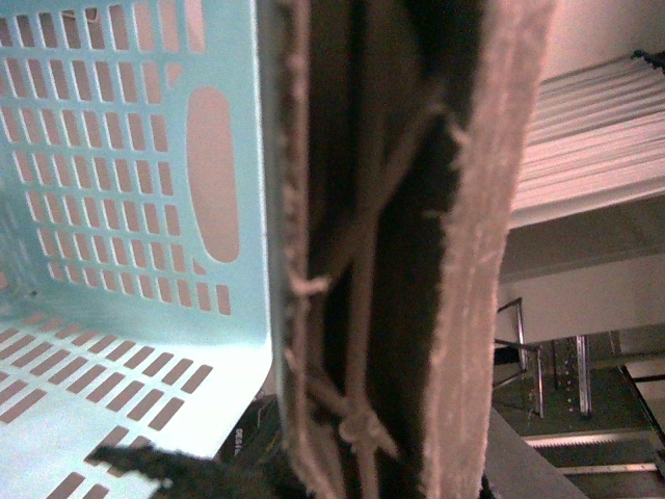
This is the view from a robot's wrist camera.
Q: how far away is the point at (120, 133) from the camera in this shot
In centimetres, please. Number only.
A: 24.7
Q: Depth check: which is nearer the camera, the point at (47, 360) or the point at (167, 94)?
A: point at (167, 94)
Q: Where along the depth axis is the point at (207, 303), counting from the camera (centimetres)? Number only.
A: 27.7
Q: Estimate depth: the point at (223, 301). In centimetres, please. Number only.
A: 27.2
